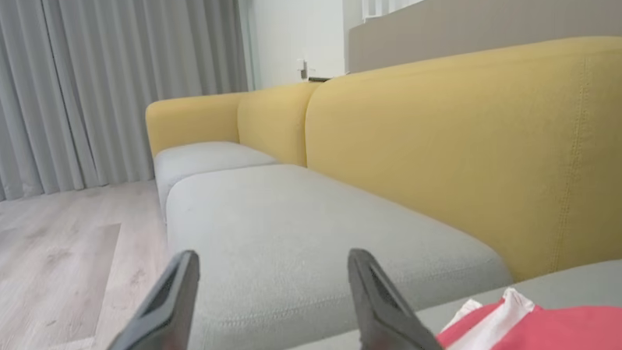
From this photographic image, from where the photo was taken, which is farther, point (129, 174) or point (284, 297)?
point (129, 174)

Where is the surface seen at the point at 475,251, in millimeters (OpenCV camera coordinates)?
(287, 135, 683)

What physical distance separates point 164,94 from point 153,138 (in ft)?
2.652

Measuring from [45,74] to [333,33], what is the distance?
2.365 m

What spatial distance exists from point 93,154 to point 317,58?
212.7cm

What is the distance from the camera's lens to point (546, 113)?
0.675 meters

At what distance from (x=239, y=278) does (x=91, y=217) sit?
2.048m

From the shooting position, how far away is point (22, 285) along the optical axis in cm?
131.3

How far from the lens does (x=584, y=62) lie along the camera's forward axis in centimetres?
65.6

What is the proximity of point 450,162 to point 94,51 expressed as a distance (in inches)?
122.01

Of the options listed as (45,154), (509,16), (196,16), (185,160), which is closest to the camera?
(509,16)

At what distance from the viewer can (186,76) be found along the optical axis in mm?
3322

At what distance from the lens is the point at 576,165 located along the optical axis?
64.9 cm

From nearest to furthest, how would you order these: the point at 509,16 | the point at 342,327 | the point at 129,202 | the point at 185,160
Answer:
the point at 342,327
the point at 509,16
the point at 185,160
the point at 129,202

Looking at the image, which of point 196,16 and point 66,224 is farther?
point 196,16

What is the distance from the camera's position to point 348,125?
1.289 metres

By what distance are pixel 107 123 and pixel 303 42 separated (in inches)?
73.90

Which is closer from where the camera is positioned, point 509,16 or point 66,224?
point 509,16

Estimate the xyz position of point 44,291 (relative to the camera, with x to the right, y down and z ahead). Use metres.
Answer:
(-0.986, 0.423, 1.268)

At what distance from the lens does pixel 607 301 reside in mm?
430

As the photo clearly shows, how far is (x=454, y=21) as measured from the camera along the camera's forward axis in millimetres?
1265

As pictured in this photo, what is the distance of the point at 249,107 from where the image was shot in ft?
7.719

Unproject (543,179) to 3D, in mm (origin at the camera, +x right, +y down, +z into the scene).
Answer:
(390, 10, 679)
